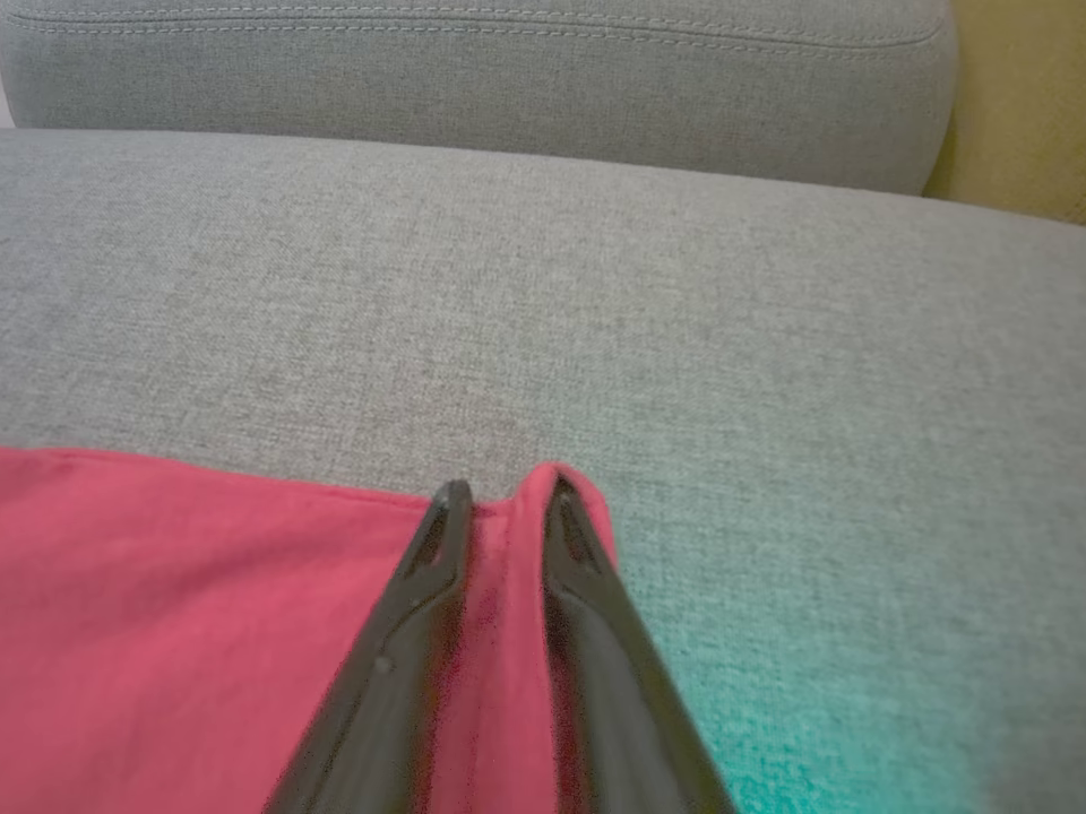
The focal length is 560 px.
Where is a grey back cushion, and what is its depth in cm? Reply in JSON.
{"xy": [475, 78], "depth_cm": 27.1}
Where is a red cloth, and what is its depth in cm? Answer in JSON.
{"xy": [54, 609], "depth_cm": 9.0}
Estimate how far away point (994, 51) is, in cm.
28.1
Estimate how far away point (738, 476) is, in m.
0.110
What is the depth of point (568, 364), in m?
0.123
